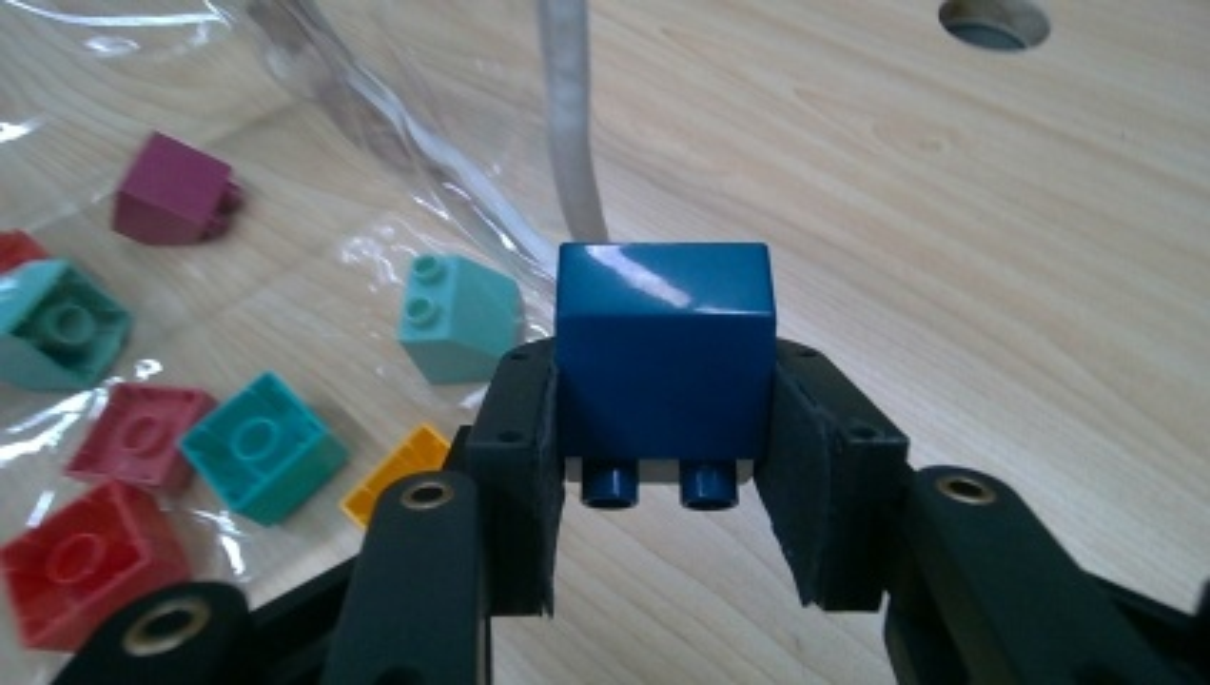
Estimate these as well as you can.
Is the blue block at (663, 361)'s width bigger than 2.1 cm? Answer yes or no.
yes
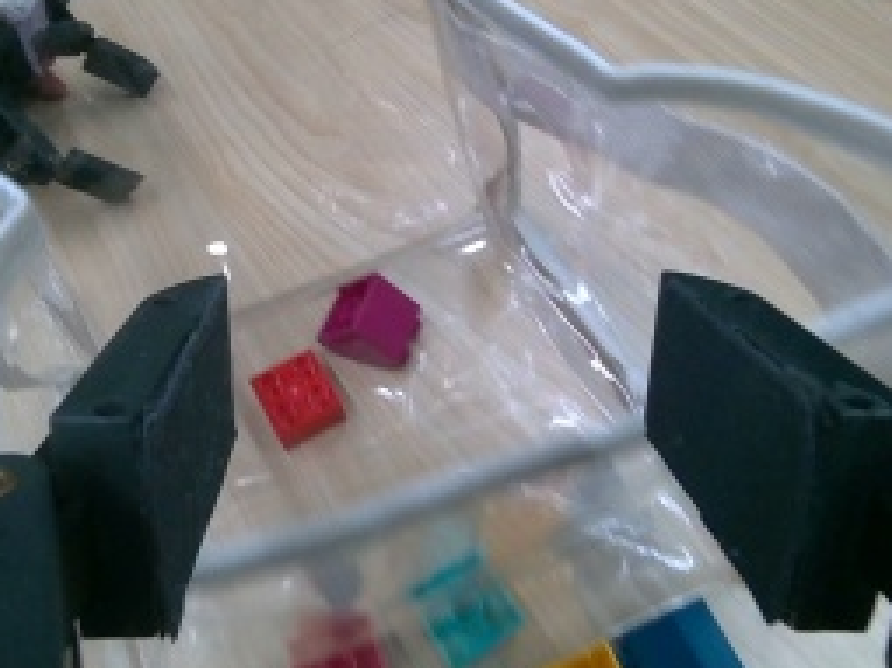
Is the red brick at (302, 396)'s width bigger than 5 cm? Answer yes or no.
no
